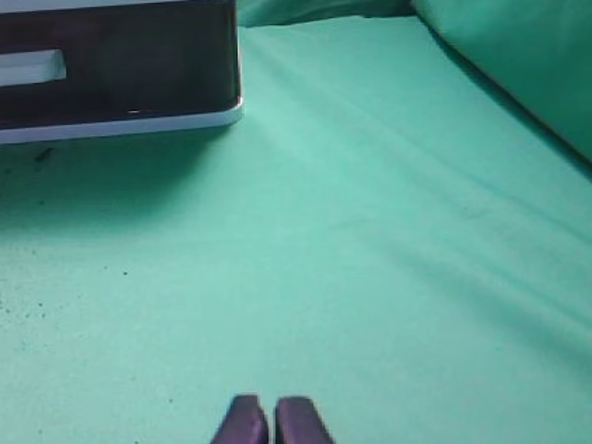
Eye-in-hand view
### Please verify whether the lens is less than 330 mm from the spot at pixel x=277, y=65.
No

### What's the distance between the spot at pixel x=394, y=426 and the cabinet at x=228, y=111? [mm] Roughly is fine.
278 mm

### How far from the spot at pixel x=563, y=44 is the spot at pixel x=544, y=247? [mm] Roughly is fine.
149 mm

